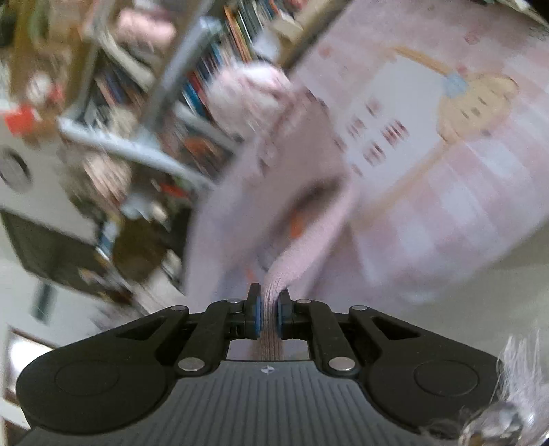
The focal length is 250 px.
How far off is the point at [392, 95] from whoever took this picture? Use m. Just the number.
0.263
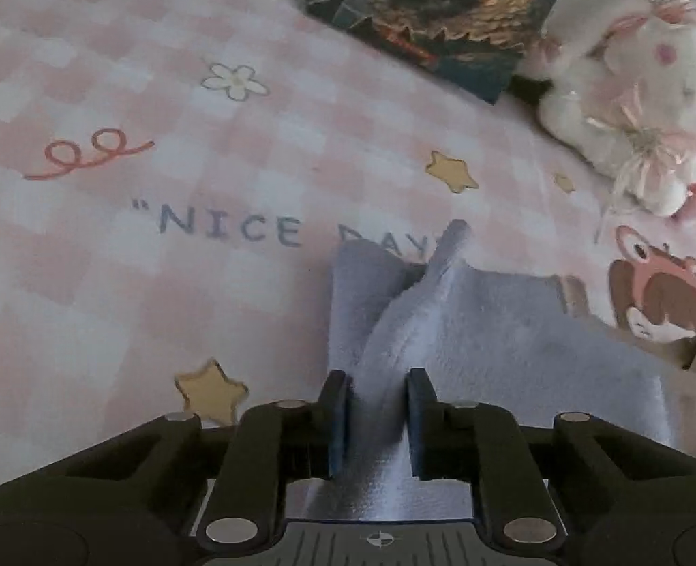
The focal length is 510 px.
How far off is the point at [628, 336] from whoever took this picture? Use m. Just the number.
0.273
